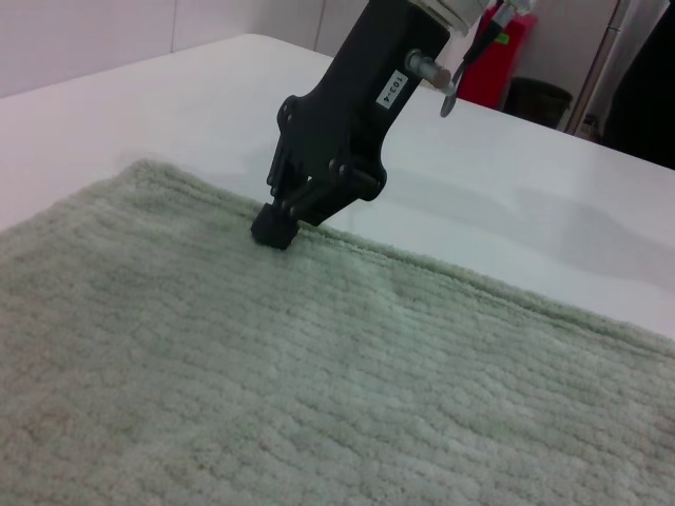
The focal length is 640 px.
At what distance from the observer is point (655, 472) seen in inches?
10.01

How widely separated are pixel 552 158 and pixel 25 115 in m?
0.432

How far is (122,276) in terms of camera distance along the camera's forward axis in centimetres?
28.9

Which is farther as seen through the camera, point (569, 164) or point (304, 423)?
point (569, 164)

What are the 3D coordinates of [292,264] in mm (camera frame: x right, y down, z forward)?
(-19, 4, 330)

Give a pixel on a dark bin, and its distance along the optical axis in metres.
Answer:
[539, 100], 1.976 metres

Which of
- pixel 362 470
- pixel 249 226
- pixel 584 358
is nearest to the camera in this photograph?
pixel 362 470

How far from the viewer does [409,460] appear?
0.765 feet

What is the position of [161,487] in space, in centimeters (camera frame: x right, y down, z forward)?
(-5.2, 7.2, 20.2)

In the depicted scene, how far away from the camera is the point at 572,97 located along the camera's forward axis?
198.0cm

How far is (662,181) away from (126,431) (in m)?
0.548

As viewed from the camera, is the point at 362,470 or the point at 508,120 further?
the point at 508,120

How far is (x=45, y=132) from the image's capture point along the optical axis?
0.409 m

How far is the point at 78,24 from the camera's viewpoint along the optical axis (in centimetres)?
48.9

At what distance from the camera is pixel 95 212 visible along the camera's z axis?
0.329 m

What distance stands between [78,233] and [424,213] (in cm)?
21.7

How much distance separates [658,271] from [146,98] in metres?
0.387

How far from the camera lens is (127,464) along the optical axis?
0.676 ft
